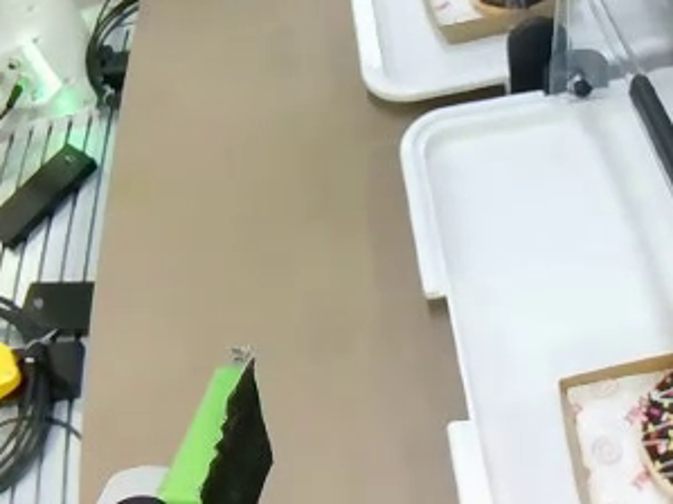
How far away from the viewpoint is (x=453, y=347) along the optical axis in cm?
56.4

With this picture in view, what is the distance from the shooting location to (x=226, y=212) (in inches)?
26.96

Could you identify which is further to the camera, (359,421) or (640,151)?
(640,151)

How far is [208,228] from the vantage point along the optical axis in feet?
2.23

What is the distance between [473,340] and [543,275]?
0.07m

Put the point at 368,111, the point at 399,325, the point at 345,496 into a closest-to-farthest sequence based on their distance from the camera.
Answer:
the point at 345,496 → the point at 399,325 → the point at 368,111

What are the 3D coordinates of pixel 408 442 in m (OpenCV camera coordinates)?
(0.046, 0.126, 0.530)

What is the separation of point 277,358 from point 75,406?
0.29m

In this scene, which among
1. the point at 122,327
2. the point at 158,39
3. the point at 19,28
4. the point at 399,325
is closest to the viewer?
the point at 399,325

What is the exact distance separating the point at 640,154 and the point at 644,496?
28.3cm

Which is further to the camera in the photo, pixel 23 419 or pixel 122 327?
pixel 23 419

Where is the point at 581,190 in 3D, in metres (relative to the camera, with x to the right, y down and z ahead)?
(0.188, -0.046, 0.607)

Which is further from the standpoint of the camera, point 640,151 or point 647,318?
point 640,151

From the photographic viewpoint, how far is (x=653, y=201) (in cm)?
58.7

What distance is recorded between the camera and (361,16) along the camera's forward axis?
29.84 inches

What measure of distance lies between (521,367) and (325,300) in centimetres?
15.7

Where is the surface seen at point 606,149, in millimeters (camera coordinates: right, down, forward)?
(216, -81, 625)

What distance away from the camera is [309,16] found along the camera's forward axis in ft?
2.69

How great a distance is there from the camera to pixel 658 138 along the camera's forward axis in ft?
1.26

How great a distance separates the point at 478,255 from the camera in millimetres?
594

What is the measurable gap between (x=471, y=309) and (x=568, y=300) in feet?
0.23

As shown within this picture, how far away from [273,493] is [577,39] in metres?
0.41

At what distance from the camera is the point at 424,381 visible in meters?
0.55
